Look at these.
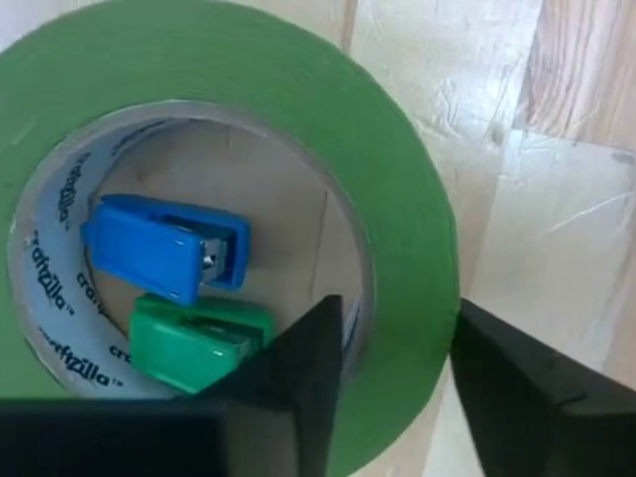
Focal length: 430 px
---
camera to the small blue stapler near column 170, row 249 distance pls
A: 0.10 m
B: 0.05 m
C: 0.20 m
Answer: A
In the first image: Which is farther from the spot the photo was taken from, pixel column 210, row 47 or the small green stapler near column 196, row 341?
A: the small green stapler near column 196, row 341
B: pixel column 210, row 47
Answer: A
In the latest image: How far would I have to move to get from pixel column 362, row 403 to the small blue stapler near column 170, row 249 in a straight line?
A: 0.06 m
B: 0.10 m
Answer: A
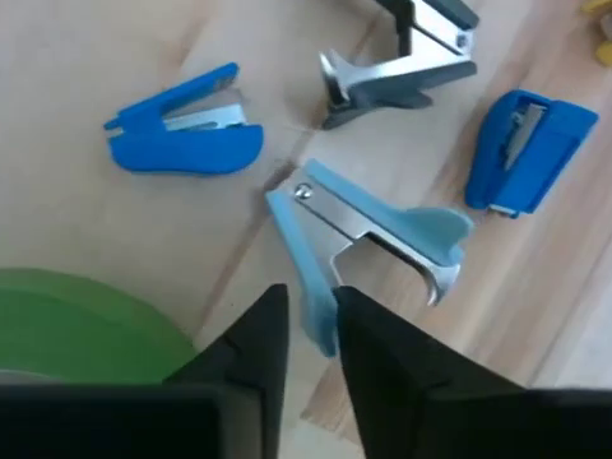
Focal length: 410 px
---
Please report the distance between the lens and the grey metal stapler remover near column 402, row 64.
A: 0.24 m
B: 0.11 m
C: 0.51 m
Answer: B
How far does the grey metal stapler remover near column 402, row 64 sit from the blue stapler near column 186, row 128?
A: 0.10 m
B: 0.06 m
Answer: B
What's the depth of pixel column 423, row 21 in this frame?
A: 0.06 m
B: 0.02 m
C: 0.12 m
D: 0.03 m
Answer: C
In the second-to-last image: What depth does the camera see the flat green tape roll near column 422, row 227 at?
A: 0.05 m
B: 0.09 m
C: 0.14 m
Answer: B
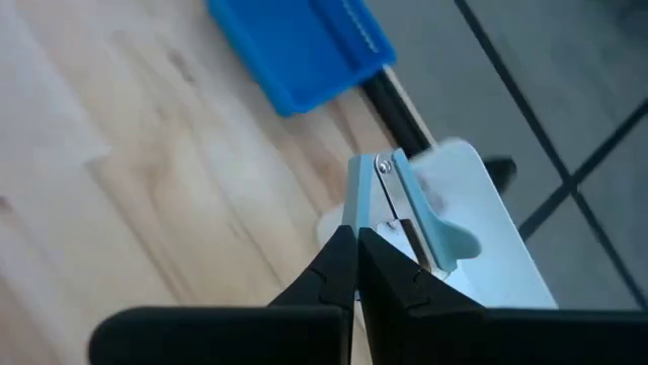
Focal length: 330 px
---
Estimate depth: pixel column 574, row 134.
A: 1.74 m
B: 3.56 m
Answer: A
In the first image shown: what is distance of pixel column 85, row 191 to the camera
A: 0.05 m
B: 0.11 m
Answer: B
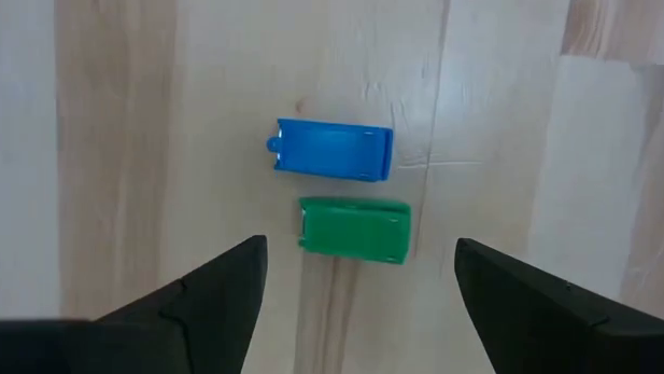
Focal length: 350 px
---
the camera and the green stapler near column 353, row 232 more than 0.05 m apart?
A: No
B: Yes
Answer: B
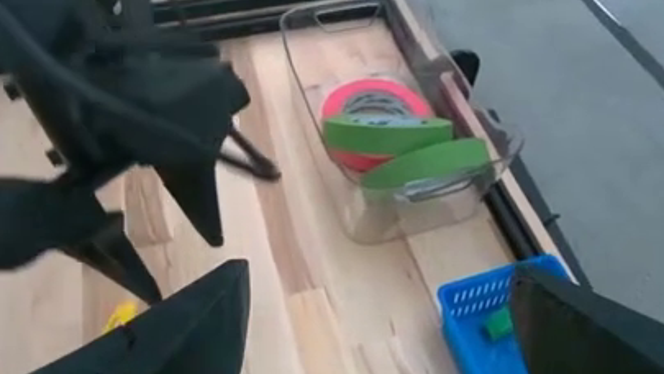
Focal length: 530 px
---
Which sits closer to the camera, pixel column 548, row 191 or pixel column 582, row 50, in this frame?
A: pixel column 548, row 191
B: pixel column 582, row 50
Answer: A
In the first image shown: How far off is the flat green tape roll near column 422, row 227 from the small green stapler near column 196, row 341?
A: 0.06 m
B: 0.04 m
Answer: A
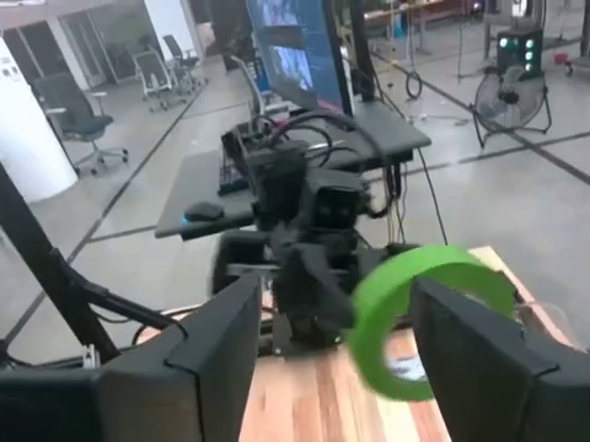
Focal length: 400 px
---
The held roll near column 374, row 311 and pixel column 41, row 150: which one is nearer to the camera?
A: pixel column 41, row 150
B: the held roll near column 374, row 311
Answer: B
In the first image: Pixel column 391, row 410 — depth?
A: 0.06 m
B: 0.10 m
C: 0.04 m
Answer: B
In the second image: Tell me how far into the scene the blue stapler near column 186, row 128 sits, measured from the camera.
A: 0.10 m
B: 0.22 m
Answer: A
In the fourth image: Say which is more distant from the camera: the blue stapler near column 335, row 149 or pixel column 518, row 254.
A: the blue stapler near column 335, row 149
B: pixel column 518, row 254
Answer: B
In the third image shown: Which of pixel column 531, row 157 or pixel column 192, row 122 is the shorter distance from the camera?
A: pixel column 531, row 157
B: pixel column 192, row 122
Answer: B
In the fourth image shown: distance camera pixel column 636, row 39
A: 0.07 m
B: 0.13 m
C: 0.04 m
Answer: B
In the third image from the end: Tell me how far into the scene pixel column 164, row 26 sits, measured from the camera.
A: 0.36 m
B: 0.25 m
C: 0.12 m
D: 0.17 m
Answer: C
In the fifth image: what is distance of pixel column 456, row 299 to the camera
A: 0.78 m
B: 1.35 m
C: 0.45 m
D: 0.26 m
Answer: C
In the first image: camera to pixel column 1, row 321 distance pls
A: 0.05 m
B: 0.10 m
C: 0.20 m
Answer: B
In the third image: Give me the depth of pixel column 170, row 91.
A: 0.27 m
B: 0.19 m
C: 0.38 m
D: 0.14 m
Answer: A
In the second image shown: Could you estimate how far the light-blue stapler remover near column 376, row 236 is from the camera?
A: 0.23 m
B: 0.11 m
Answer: B
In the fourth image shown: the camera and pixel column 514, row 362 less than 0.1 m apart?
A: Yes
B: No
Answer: A
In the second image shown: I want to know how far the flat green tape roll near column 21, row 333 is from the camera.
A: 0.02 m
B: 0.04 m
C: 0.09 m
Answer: C
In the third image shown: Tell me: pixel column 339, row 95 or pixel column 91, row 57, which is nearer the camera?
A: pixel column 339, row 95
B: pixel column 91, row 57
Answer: B
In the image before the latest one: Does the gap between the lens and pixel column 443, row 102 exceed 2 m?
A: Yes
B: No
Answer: B
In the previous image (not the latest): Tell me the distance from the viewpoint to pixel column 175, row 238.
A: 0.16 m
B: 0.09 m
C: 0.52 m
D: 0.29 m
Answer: C
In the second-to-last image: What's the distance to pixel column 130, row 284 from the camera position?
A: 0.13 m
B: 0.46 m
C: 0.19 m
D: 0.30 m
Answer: D
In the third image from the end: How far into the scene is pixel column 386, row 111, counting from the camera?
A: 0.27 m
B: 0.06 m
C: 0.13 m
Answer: C
